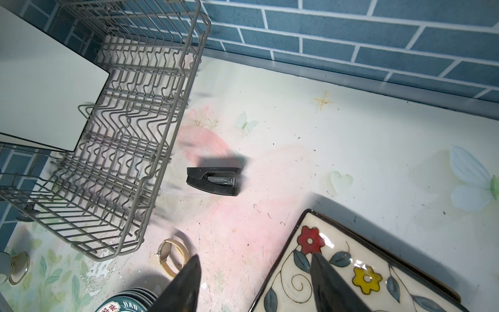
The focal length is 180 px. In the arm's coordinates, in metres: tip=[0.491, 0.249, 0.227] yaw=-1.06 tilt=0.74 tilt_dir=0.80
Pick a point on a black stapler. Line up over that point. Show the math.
Black stapler: at (217, 180)
Spot straight below the gripper: (284, 225)
Gap right in the image ≈ -0.114 m
Gap up in the image ≈ 0.071 m
Image right, in the arm's axes = (cos(yaw), sin(yaw)) = (cos(-1.06), sin(-1.06)) = (0.489, -0.872)
Image up, in the arm's axes = (-sin(yaw), cos(yaw)) = (0.872, 0.489)
Move = gap right · image right + gap up · image up = -0.114 · (0.489, -0.872) + 0.071 · (0.872, 0.489) = (0.006, 0.134) m
Target = tip + move = (0.491, 0.249) + (0.006, 0.134) = (0.497, 0.383) m
Distance to move = √(0.006² + 0.134²) = 0.134 m
Lined up before the move (within 0.02 m)? 0.134 ≥ 0.02, so no
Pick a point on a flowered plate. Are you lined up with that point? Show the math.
Flowered plate: at (388, 284)
Spot straight below the gripper: (284, 225)
Gap right in the image ≈ 0.131 m
Gap up in the image ≈ -0.061 m
Image right, in the arm's axes = (cos(yaw), sin(yaw)) = (cos(-1.06), sin(-1.06)) = (0.489, -0.872)
Image up, in the arm's axes = (-sin(yaw), cos(yaw)) = (0.872, 0.489)
Move = gap right · image right + gap up · image up = 0.131 · (0.489, -0.872) + (-0.061) · (0.872, 0.489) = (0.011, -0.144) m
Target = tip + move = (0.491, 0.249) + (0.011, -0.144) = (0.502, 0.105) m
Distance to move = √(0.011² + (-0.144)²) = 0.144 m
Lined up (within 0.02 m)? 0.144 ≥ 0.02, so no
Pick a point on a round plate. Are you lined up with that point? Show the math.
Round plate: at (122, 302)
Spot straight below the gripper: (284, 225)
Gap right in the image ≈ -0.279 m
Gap up in the image ≈ -0.123 m
Image right, in the arm's axes = (cos(yaw), sin(yaw)) = (cos(-1.06), sin(-1.06)) = (0.489, -0.872)
Image up, in the arm's axes = (-sin(yaw), cos(yaw)) = (0.872, 0.489)
Move = gap right · image right + gap up · image up = -0.279 · (0.489, -0.872) + (-0.123) · (0.872, 0.489) = (-0.244, 0.183) m
Target = tip + move = (0.491, 0.249) + (-0.244, 0.183) = (0.247, 0.432) m
Distance to move = √((-0.244)² + 0.183²) = 0.305 m
Lined up (within 0.02 m)? 0.305 ≥ 0.02, so no
